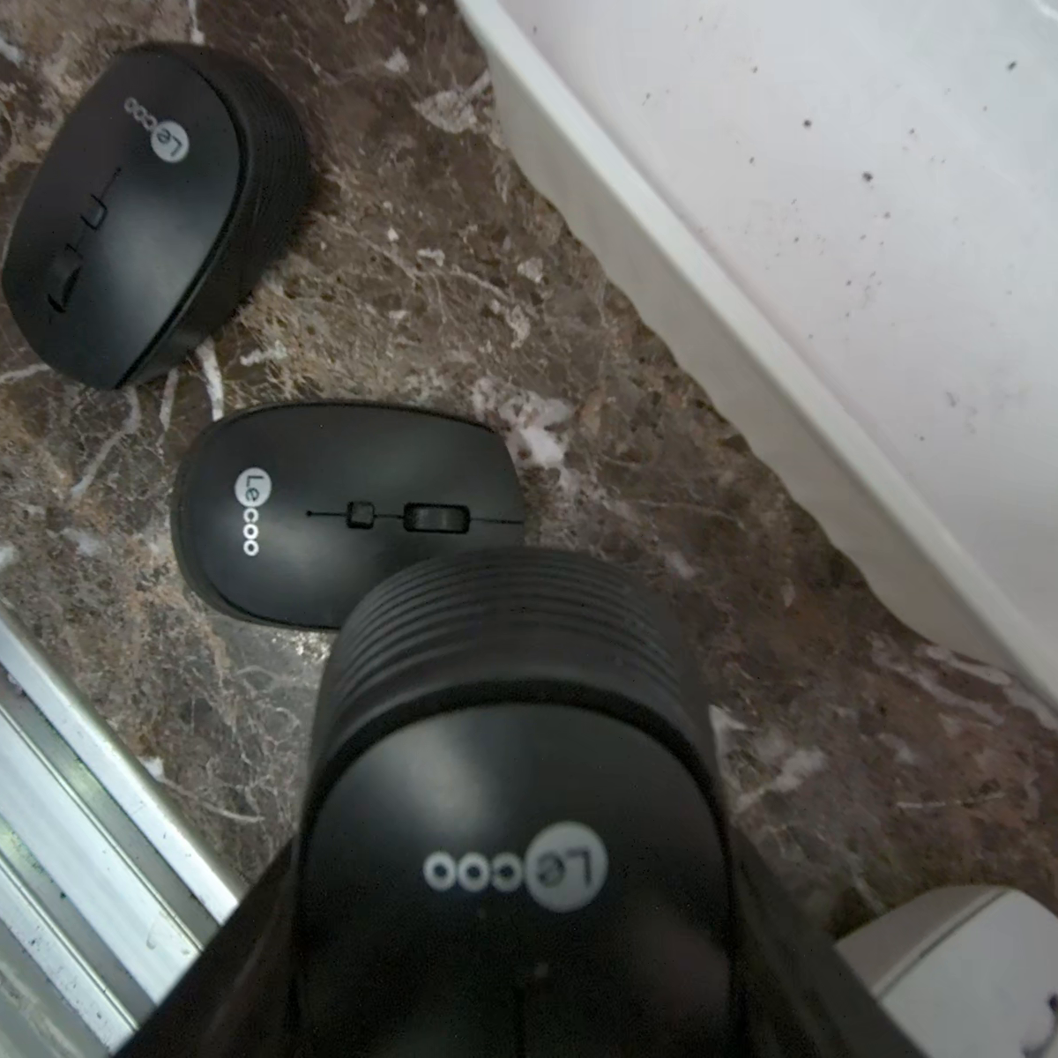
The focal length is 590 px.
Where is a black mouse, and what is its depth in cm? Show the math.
Pixel: (160, 211)
Edge pixels: (41, 358), (259, 72)
Size in pixels = √((259 − 41)² + (358 − 72)²) = 360 px
True size ≈ 9.7 cm
Distance from the camera = focal length × true size / size in pixels = 590 × 9.7 / 360 = 15.9 cm
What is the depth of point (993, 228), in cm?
17.1
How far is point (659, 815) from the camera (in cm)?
6.8
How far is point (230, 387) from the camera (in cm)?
18.3
